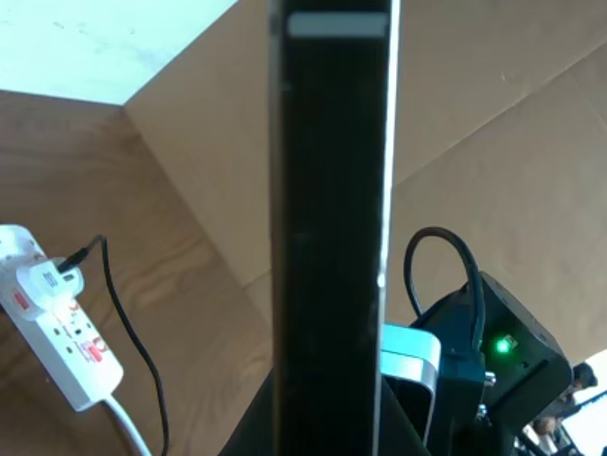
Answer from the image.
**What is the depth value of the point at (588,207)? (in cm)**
71.5

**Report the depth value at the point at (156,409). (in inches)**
22.5

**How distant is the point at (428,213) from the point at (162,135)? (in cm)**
49.1

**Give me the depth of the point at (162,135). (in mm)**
882

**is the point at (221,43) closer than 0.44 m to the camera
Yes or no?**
No.

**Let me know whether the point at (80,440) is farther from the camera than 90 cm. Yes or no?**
No.

